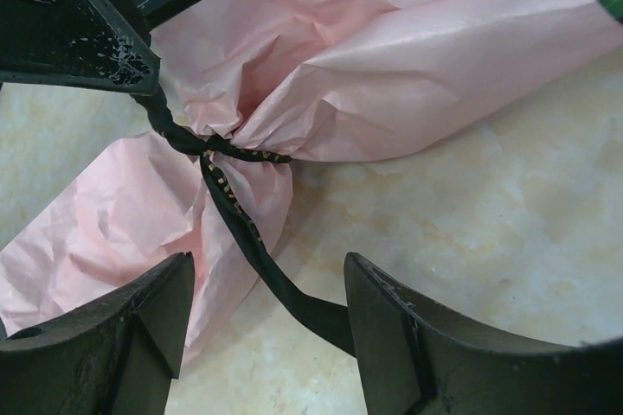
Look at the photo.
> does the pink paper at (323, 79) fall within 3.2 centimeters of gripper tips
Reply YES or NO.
NO
